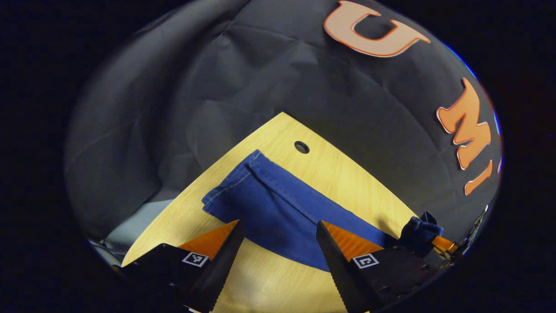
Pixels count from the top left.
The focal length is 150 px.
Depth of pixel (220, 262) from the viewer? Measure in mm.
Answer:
69 millimeters.
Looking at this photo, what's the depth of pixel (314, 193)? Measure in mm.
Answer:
383 millimeters.
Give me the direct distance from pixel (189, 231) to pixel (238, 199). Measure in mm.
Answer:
123 millimeters.
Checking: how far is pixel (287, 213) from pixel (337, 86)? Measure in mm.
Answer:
480 millimeters.
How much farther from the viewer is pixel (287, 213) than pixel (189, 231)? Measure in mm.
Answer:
112 millimeters.
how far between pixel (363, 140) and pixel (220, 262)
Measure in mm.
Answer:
615 millimeters.
